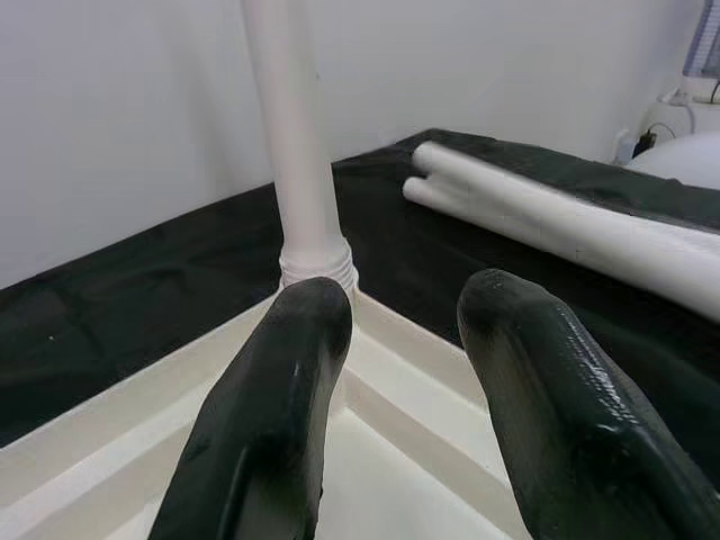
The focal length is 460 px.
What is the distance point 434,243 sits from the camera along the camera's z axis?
404 millimetres

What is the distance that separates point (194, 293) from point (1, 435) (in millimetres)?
142

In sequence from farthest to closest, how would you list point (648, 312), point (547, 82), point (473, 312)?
point (547, 82), point (648, 312), point (473, 312)

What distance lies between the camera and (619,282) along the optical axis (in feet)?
1.131

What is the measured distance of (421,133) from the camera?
0.679 m

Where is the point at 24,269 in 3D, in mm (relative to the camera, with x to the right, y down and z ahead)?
(-290, -1, 387)

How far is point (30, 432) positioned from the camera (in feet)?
0.740

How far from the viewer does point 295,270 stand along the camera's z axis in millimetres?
306

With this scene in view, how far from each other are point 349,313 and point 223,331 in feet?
0.711

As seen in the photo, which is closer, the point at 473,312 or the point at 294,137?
the point at 473,312

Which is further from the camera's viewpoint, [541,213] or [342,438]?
[541,213]

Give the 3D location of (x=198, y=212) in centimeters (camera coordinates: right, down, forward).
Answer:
(-17.2, -6.2, 47.6)

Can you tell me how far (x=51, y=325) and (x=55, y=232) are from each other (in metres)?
0.105

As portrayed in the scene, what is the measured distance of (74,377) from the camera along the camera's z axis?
0.282 metres

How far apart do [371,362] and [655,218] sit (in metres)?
0.320

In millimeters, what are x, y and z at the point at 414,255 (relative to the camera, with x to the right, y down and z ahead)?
(43, -13, 386)

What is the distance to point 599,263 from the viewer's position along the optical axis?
1.128 feet

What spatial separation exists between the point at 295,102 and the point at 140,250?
0.777ft

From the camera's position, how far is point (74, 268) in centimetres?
40.1

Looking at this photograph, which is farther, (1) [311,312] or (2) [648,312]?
(2) [648,312]

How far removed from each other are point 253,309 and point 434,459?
0.152m

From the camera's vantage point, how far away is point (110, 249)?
422 mm

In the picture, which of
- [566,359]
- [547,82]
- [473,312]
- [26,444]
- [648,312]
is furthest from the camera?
[547,82]
